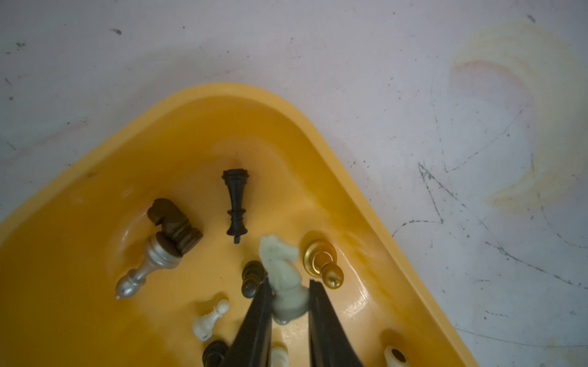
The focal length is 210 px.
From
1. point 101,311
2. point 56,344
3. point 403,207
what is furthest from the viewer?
point 403,207

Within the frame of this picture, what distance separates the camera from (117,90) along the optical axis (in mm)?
145

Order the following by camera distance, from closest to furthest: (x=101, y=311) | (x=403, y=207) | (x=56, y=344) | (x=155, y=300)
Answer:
(x=56, y=344) < (x=101, y=311) < (x=155, y=300) < (x=403, y=207)

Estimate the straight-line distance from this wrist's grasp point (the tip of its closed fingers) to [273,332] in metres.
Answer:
0.08

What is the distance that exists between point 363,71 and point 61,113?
0.719 feet

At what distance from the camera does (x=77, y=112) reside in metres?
0.14

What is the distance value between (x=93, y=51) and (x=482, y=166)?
0.31 meters

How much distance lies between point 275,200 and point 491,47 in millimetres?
215

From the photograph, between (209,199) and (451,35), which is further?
(451,35)

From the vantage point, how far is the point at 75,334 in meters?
0.11

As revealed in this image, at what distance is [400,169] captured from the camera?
0.541 ft

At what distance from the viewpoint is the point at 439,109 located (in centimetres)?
16.7

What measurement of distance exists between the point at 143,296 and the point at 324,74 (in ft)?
0.65

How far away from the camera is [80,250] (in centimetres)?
11.6

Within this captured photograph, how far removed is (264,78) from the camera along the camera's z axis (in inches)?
6.07

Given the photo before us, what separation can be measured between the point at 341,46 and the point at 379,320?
0.662ft

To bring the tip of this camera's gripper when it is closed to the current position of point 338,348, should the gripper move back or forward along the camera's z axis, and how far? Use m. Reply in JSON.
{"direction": "back", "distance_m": 0.036}

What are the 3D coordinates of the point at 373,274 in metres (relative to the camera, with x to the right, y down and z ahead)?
(0.061, 0.066, 0.151)

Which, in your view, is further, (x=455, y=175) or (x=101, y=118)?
(x=455, y=175)

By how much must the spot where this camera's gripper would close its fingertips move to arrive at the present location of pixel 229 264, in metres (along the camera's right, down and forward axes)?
(-0.044, 0.008, 0.054)

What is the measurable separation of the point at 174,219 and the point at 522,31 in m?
0.31

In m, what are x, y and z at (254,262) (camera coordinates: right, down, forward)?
(-0.025, 0.056, 0.148)

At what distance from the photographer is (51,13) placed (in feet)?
0.46

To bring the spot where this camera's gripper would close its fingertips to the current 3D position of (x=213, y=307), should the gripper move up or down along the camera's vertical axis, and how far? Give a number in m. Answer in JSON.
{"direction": "down", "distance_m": 0.037}

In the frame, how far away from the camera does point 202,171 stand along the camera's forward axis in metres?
0.14

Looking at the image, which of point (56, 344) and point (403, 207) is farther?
point (403, 207)

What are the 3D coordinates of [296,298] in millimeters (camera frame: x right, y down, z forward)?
(3, 47, 86)
